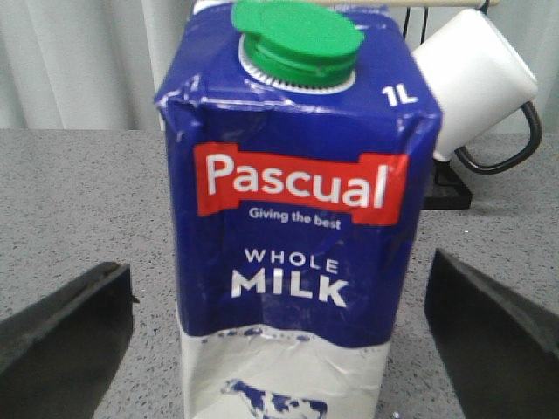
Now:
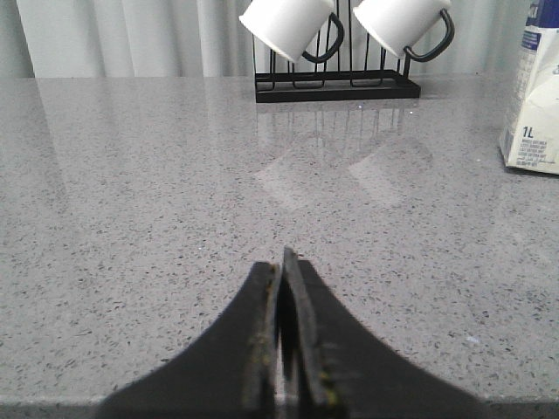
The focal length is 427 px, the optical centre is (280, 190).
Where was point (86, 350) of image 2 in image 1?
out of view
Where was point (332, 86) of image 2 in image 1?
hidden
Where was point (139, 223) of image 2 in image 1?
out of view
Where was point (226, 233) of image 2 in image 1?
out of view
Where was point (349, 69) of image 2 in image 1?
hidden
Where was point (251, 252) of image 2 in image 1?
out of view
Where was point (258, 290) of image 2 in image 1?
on the gripper
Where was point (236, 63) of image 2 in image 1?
hidden
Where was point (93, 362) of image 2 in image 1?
out of view
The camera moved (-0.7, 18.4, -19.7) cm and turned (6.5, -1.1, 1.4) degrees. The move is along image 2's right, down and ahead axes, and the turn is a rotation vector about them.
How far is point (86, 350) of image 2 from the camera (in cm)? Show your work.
Same point in image 1: out of view, so can't triangulate
Depth by eye ≈ 19.5 cm
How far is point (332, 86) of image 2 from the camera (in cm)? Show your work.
Same point in image 1: hidden, so can't triangulate
Depth by eye ≈ 65.4 cm
